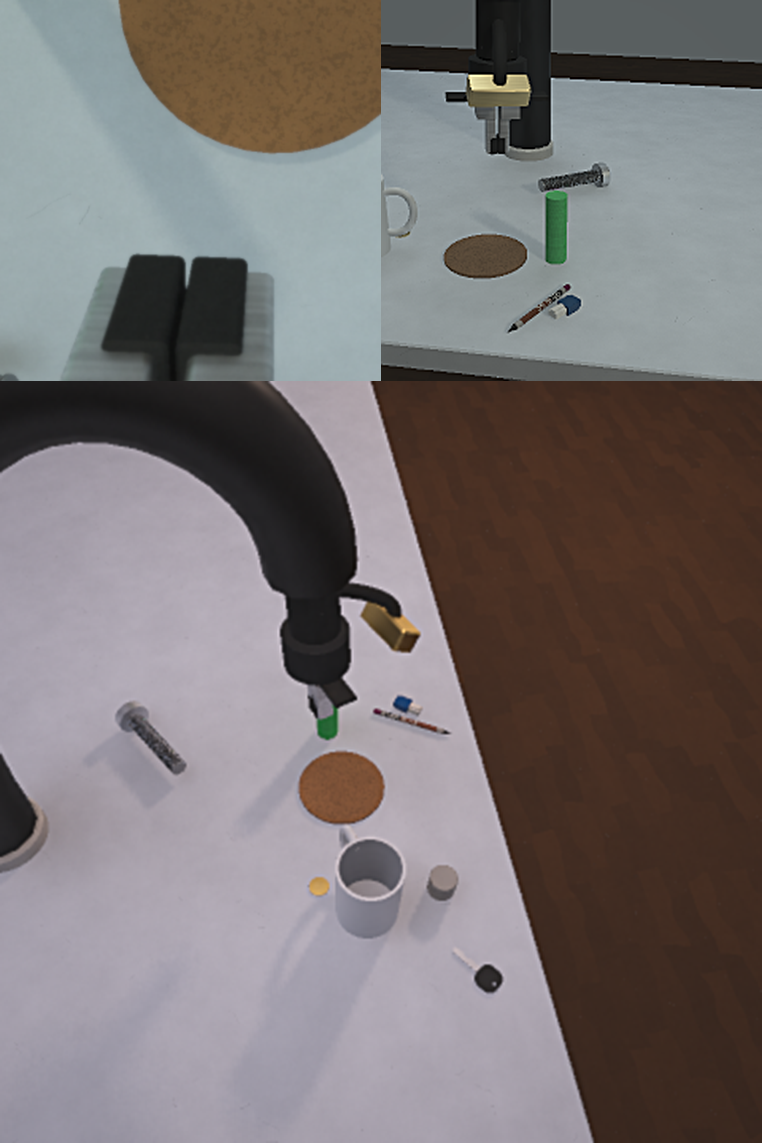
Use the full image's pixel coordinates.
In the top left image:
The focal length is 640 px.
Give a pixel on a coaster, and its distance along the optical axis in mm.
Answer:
(277, 0), 201 mm

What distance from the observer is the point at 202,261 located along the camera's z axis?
0.312 feet

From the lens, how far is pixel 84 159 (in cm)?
23.9

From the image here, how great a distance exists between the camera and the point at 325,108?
218 mm

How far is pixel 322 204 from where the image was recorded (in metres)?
0.241

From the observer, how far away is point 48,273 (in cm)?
26.6

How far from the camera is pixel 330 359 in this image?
0.280 metres
